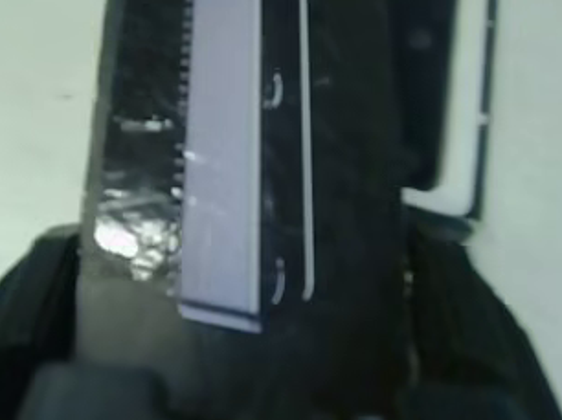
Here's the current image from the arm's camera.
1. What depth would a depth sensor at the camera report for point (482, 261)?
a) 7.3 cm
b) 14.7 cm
b
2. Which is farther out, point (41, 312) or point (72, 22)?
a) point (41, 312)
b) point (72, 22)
b
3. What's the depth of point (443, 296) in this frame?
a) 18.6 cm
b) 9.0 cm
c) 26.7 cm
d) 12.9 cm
b
